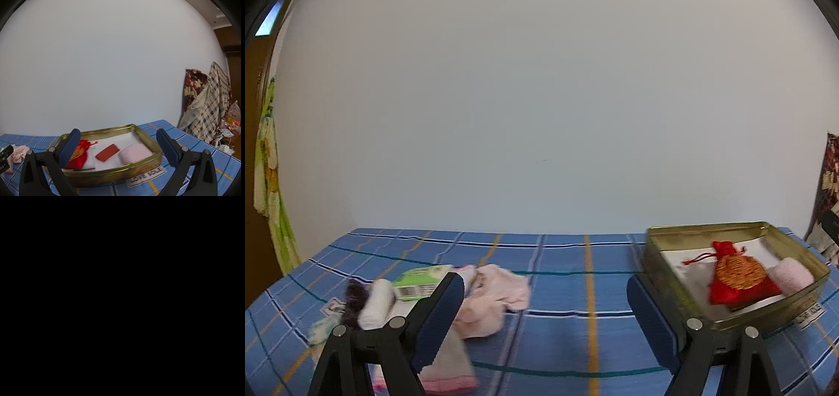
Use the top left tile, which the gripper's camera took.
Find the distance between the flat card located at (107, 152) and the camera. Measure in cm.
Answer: 24.4 cm.
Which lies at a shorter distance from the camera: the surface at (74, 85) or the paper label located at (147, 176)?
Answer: The paper label located at (147, 176).
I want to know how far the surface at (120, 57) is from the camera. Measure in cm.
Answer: 38.0 cm.
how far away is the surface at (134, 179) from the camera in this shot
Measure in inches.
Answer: 6.0 in.
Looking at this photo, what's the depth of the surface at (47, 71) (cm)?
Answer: 31.2 cm.
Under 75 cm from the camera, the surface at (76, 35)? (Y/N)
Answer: Y.
